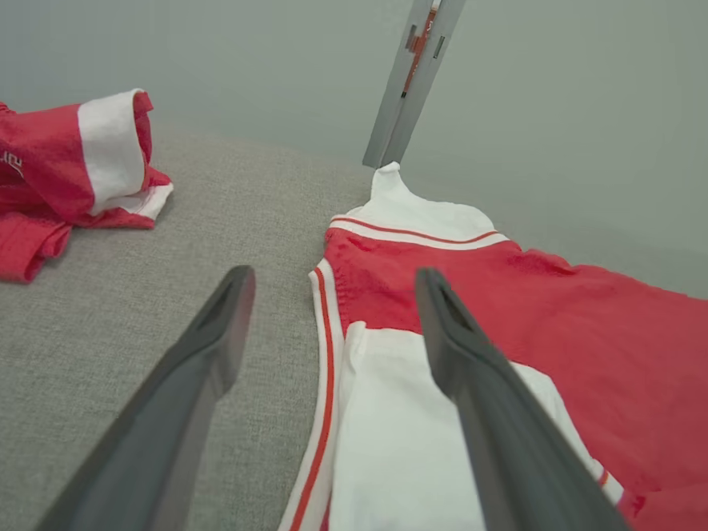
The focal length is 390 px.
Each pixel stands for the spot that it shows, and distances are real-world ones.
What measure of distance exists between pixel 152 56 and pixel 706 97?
1024 mm

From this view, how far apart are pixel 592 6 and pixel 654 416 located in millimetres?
687

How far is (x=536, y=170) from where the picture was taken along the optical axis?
2.696 feet

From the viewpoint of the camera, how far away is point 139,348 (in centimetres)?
18.3

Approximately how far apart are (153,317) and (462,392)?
0.572 feet

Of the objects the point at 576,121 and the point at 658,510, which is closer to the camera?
the point at 658,510

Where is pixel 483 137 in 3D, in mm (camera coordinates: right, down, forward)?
(250, -248, 767)

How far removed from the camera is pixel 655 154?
0.82 m

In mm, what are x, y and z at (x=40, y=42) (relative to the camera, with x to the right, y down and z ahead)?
(-524, -375, 589)

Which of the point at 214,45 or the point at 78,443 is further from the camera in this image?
the point at 214,45

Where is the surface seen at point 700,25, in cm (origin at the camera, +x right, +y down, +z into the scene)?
(60.1, -41.5, 67.7)

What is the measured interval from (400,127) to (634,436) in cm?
63.2

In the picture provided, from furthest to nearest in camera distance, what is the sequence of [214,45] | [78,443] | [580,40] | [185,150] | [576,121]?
[576,121]
[580,40]
[214,45]
[185,150]
[78,443]

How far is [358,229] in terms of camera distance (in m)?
0.29

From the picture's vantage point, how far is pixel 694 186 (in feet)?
2.88

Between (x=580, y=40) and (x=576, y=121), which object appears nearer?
(x=580, y=40)

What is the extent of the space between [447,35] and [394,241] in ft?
1.74

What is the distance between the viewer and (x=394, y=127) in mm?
745

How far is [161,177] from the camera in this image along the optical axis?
0.28m

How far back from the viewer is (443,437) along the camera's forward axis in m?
0.19

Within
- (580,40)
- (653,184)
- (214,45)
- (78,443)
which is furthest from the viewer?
(653,184)

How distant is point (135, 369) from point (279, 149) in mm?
297

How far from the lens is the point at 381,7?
620mm
